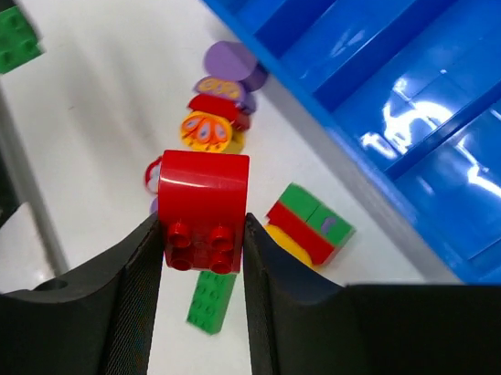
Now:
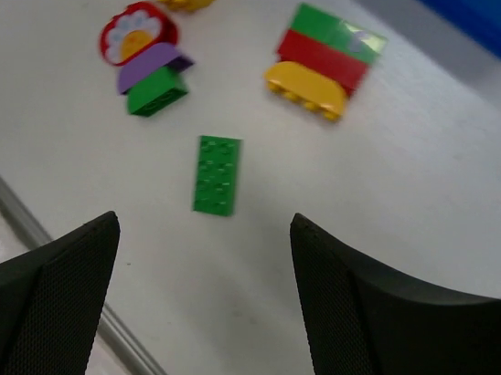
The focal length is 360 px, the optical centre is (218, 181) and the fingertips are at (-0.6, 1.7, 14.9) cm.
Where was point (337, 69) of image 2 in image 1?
[310, 244]
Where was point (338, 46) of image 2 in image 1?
[313, 225]
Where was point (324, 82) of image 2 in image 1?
[298, 251]
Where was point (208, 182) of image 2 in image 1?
[201, 302]
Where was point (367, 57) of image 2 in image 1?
[334, 241]
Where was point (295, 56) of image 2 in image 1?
[279, 223]
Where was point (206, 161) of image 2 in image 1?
[203, 286]
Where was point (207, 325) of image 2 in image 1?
out of view
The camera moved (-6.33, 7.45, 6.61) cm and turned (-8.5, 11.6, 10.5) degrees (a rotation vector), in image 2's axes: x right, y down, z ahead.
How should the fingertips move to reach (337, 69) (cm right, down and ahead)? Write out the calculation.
Match in image 1: (310, 244)
Lens distortion: small
With the camera's turn undone = (310, 244) rotated by (8.5, -11.6, -10.5) degrees = (239, 178)
Disparity in y = 178 - 69 = 109 px
Pixels from centre = 178 - 181 = -3 px
Depth = (focal length * move down - pixels from centre * move ahead) / disparity = (360 * 7.45 - (-3) * 6.61) / 109 = (2682 - (-19.83)) / 109 = 2701.83 / 109 = 24.8 cm
Right of the camera = (x - centre x) * depth / focal length = (337 - 218) * 24.8 / 360 = 8.2 cm
Down from the camera = (y - centre y) * depth / focal length = (69 - 181) * 24.8 / 360 = -7.7 cm
From the fingertips = (right, down, depth) - fingertips = (8.2, -7.7, 24.8) - (-0.6, 1.7, 14.9) = (8.8, -9.4, 9.9) cm
Is that point where the fingertips would close? no
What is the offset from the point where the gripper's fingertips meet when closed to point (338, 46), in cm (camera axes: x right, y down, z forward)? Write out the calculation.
Match in image 1: (313, 225)
Lens distortion: small
With the camera's turn undone = (313, 225) rotated by (8.5, -11.6, -10.5) degrees = (239, 160)
Disparity in y = 160 - 46 = 114 px
Pixels from centre = 160 - 181 = -21 px
Depth = (focal length * move down - pixels from centre * move ahead) / disparity = (360 * 7.45 - (-21) * 6.61) / 114 = (2682 - (-138.81)) / 114 = 2820.81 / 114 = 24.7 cm
Right of the camera ~ 8.3 cm
Down from the camera ~ -9.4 cm
From the fingertips = (right, down, depth) - fingertips = (8.3, -9.4, 24.7) - (-0.6, 1.7, 14.9) = (8.9, -11.1, 9.8) cm
Is that point where the fingertips would close? no
